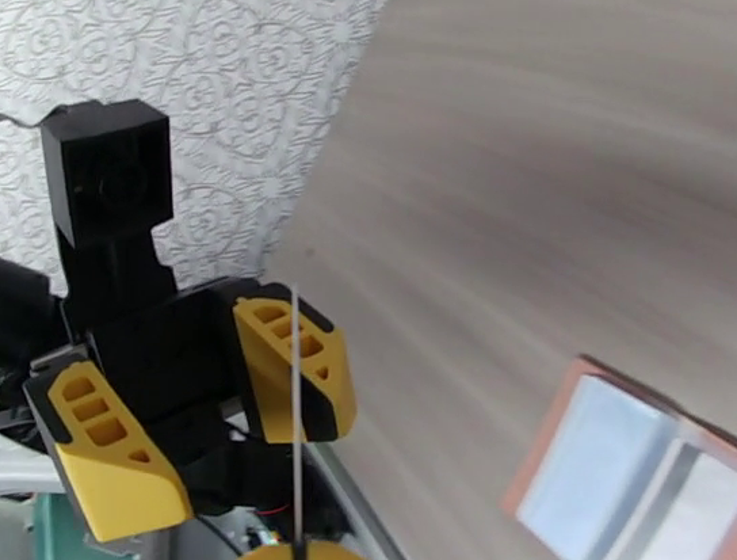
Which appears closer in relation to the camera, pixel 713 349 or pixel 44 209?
pixel 713 349

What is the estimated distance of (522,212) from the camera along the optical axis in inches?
15.50

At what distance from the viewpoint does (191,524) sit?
67.5 cm

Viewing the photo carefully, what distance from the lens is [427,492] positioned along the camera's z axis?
0.392 metres

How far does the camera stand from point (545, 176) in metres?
0.383

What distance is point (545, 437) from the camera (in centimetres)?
32.6

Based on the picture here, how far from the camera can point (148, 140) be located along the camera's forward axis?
182 millimetres

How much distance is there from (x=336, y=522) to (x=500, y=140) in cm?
33.9

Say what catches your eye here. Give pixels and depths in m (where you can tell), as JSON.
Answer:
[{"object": "dark credit card", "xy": [294, 440]}, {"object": "card holder", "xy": [644, 501], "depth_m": 0.250}]

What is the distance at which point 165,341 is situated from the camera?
0.213m

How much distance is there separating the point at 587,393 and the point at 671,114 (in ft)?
0.582

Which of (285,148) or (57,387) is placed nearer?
(57,387)

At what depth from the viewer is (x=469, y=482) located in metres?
0.364

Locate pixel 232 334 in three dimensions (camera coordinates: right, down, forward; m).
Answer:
(-0.051, 0.020, 0.210)

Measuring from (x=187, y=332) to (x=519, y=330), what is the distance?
229 mm

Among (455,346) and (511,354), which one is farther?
(455,346)

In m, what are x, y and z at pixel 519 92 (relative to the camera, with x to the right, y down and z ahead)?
(0.122, -0.146, 0.423)

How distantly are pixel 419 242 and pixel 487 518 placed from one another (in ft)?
0.766
